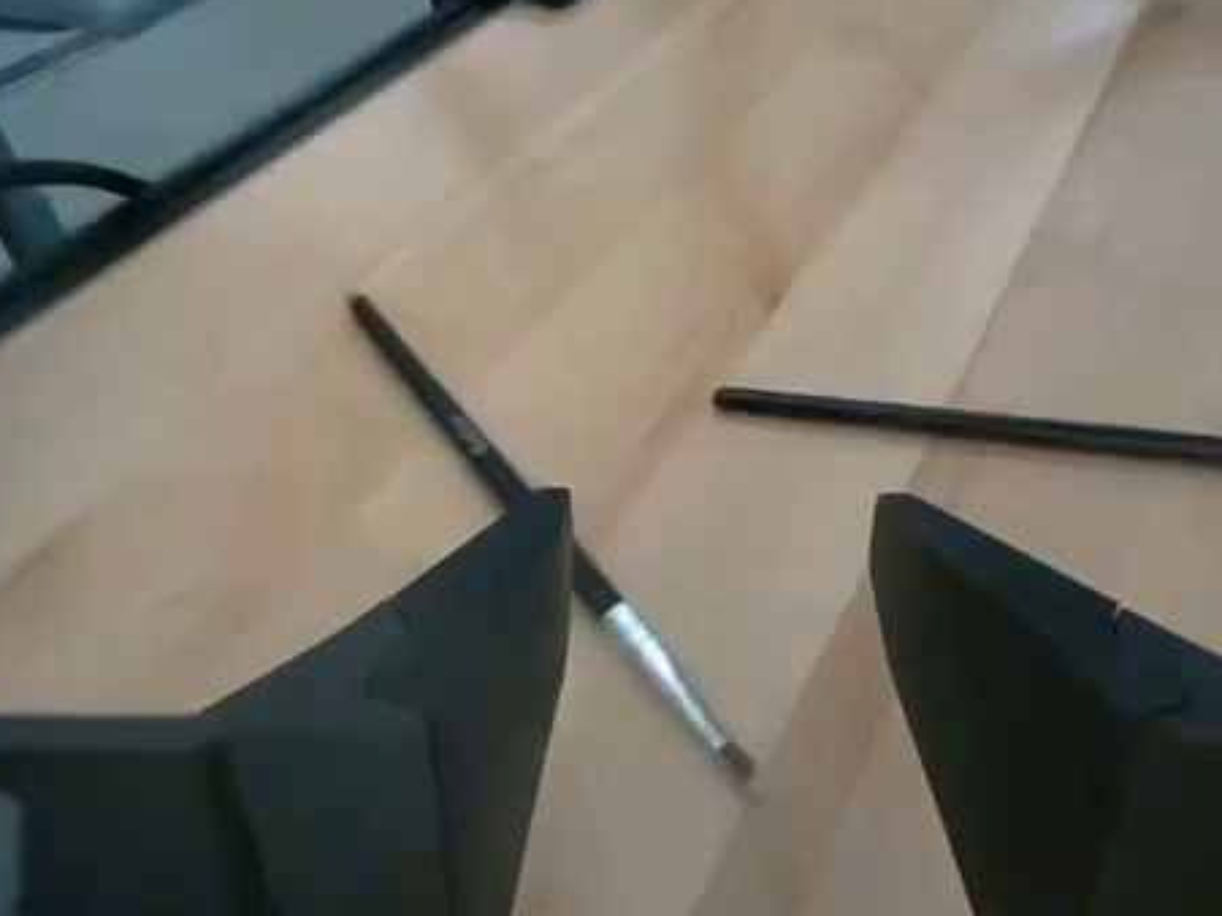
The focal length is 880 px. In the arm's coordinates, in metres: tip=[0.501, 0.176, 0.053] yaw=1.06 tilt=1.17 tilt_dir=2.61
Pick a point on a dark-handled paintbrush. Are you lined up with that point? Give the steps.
Dark-handled paintbrush: at (640, 643)
Spot straight below the gripper: (706, 767)
Error right in the picture ≈ -0.011 m
Error up in the picture ≈ 0.021 m
Picture right, in the arm's axes = (cos(yaw), sin(yaw)) = (cos(1.06), sin(1.06)) = (0.489, 0.872)
Picture up, in the arm's axes = (-sin(yaw), cos(yaw)) = (-0.872, 0.489)
Move = error right × picture right + error up × picture up = -0.011 × (0.489, 0.872) + 0.021 × (-0.872, 0.489) = (-0.024, 0.001) m
New position = tip + move = (0.501, 0.176) + (-0.024, 0.001) = (0.477, 0.177) m
Distance to move = √((-0.024)² + 0.001²) = 0.024 m
Lined up (within 0.02 m)? 0.024 ≥ 0.02, so no
